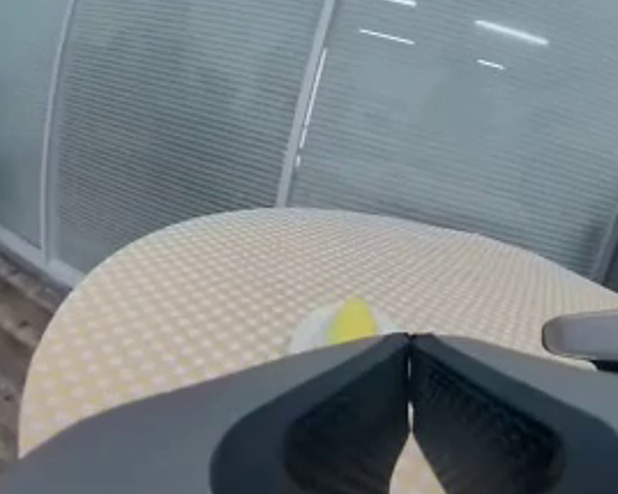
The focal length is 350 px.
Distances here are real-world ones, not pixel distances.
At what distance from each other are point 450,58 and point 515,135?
30.1 centimetres

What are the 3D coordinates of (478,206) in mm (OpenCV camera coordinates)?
(504, -109, 957)

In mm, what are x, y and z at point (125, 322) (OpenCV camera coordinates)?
(-192, 82, 369)

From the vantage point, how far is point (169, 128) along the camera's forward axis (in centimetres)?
113.8

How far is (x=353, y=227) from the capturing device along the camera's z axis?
787 millimetres

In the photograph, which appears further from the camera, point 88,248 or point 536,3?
point 88,248

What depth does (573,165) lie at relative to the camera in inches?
32.72

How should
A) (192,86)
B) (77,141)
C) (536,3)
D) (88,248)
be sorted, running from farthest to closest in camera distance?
(88,248) > (77,141) > (192,86) > (536,3)

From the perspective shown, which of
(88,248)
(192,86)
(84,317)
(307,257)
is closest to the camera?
(84,317)

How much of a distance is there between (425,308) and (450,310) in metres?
0.042

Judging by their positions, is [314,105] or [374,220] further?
[314,105]

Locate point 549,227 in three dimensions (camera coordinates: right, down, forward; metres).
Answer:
(0.737, -0.033, 0.916)

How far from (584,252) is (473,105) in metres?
0.615

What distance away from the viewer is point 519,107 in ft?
2.700

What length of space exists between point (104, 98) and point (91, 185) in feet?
1.111

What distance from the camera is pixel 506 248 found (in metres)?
0.799

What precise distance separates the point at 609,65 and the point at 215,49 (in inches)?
49.49

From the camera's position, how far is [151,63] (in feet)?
3.554

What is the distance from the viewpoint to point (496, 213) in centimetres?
94.9

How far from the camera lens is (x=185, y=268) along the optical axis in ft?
1.612

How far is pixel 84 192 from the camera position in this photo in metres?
1.328

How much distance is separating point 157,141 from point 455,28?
3.411ft
